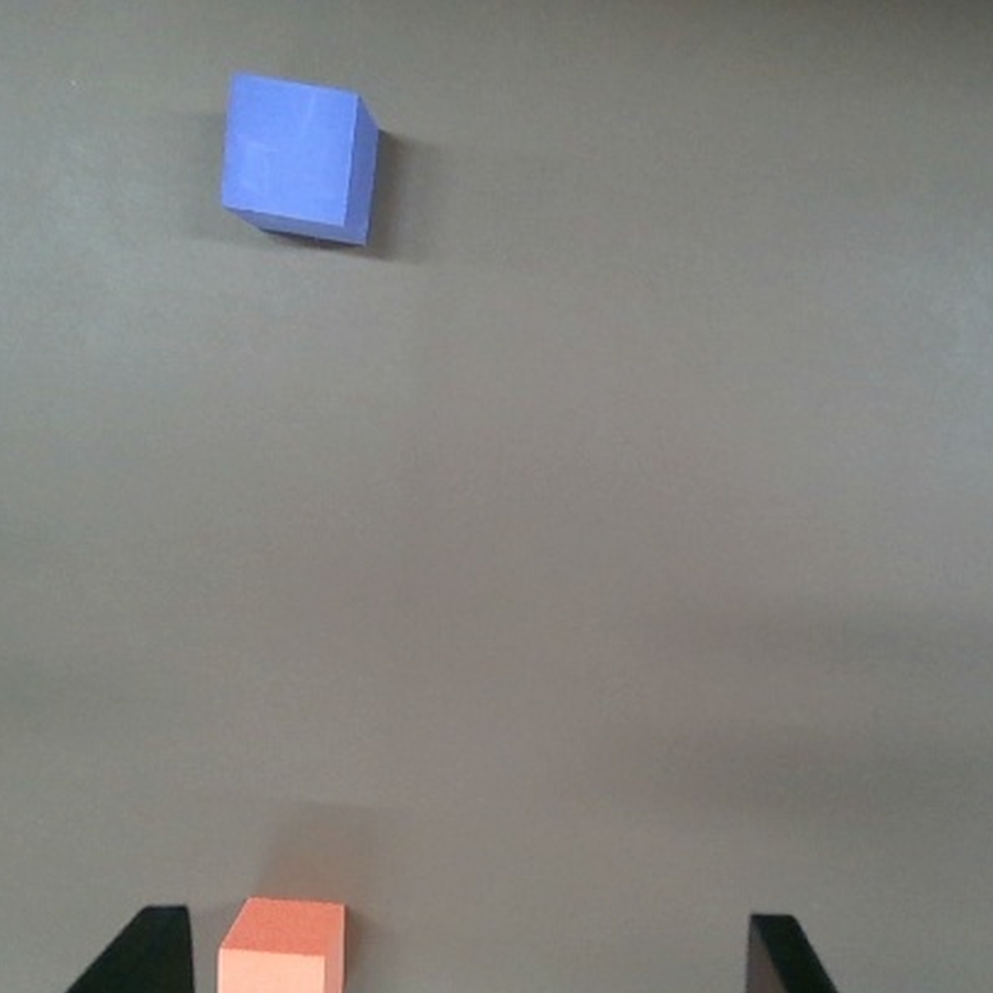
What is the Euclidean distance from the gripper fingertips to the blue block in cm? around 40.0 centimeters
